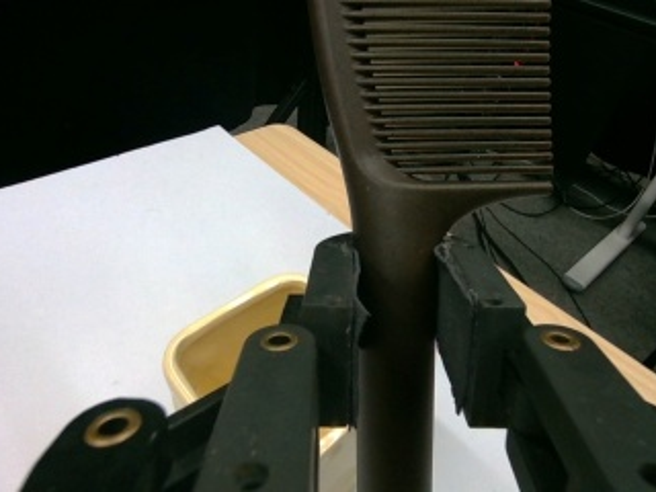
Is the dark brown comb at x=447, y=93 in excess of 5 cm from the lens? yes
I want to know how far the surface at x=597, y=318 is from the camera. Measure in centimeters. Estimated at 120.2 cm.
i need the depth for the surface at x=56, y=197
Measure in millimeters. About 428 mm from the camera.
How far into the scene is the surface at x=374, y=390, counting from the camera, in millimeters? It's 87 mm away.
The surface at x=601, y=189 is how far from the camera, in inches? 65.2 in, roughly.
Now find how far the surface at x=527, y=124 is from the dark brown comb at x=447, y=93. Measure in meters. They're about 0.016 m apart.
